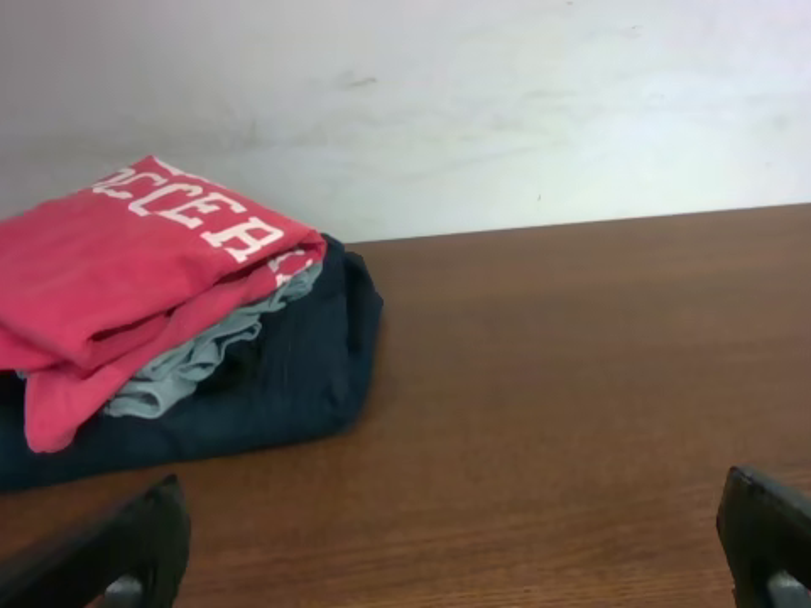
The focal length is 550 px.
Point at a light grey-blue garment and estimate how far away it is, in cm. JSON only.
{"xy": [164, 380], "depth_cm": 31.8}
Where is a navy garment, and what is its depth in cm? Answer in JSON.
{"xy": [281, 397], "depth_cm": 33.5}
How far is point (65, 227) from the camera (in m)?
0.35
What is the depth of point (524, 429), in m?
0.35
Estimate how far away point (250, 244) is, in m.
0.37
